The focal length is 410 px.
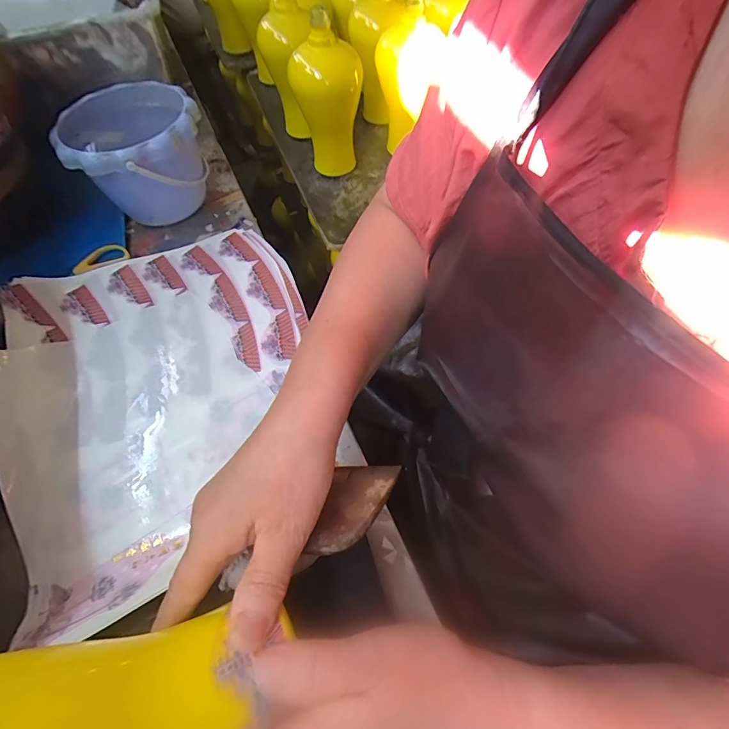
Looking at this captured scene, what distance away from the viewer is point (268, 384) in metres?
0.40

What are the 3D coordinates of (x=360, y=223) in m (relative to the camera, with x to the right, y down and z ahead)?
(-0.004, -0.120, 0.352)

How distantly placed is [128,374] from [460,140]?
0.37m

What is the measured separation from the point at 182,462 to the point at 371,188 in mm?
519

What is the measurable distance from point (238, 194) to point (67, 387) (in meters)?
0.33

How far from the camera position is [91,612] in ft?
0.94

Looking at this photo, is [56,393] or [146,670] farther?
[56,393]

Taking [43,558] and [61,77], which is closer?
[43,558]

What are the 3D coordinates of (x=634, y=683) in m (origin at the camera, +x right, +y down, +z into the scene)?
(0.137, 0.162, 0.210)

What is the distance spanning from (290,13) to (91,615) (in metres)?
0.79

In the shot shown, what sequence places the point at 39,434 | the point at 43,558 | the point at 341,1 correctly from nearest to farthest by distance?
the point at 43,558 < the point at 39,434 < the point at 341,1

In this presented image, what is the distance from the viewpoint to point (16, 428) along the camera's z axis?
359mm

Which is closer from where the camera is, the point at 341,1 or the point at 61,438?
the point at 61,438

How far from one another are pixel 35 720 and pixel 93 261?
0.45 meters

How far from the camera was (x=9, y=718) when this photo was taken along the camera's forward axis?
0.555ft

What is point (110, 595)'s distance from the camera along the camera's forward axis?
0.977 ft

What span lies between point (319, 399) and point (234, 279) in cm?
29.8

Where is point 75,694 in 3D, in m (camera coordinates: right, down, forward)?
(-0.126, 0.144, 0.181)

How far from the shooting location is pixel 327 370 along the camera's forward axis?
24.7 centimetres

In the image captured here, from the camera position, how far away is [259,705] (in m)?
0.19

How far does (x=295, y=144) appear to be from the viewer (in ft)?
2.51

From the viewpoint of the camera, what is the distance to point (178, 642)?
0.663 ft

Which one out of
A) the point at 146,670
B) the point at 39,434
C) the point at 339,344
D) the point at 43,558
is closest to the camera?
the point at 146,670
